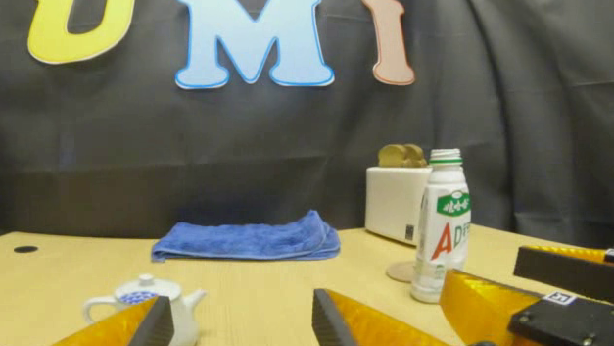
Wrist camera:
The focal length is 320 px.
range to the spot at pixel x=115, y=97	60.5 centimeters
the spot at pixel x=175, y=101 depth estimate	64.6 centimeters
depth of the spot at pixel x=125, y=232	64.5 centimeters
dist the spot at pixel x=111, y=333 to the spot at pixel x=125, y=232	66.6 centimeters
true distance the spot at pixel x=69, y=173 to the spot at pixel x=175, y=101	32.9 centimeters
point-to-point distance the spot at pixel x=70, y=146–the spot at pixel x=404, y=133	85.3 centimeters
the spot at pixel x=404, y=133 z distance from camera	81.6 centimeters
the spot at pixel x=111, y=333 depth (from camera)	8.9 centimeters
